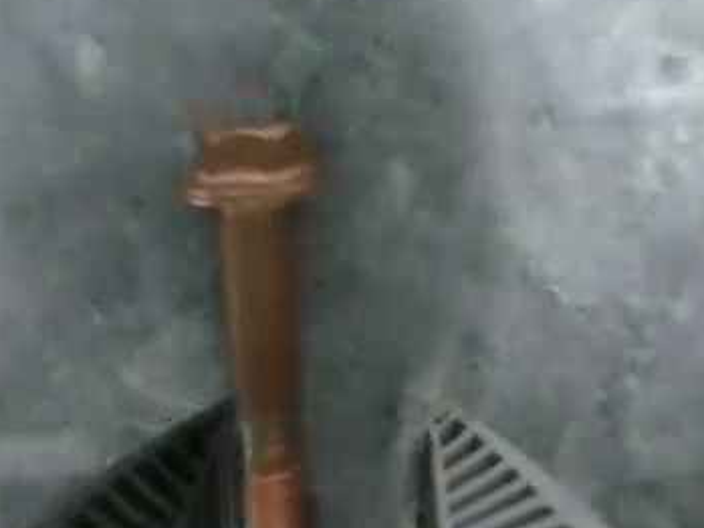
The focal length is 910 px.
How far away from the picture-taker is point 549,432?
0.442 feet

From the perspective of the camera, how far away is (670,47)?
0.121 m

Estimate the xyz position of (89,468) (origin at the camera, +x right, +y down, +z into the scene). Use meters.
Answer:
(-0.043, 0.034, 0.149)

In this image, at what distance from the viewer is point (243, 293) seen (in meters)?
0.120

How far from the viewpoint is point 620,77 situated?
0.123 metres

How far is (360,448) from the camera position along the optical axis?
14.0 cm

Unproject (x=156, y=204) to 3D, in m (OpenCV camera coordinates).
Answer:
(-0.030, -0.009, 0.138)

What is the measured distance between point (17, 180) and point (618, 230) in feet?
0.299

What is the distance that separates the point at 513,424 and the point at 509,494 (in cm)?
3.1

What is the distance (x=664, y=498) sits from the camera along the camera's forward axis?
134 mm

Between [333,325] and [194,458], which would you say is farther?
[333,325]

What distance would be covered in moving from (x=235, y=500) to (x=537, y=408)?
0.150 ft

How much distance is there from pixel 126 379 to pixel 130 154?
1.43 inches

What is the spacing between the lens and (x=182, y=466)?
0.365ft

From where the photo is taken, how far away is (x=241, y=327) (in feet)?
0.402

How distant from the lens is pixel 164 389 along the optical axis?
5.66 inches

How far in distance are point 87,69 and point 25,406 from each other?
56mm

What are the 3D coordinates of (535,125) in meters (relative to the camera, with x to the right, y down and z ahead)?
(0.025, -0.019, 0.126)

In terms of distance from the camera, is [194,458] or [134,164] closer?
[194,458]

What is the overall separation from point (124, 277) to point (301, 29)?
4.7 cm
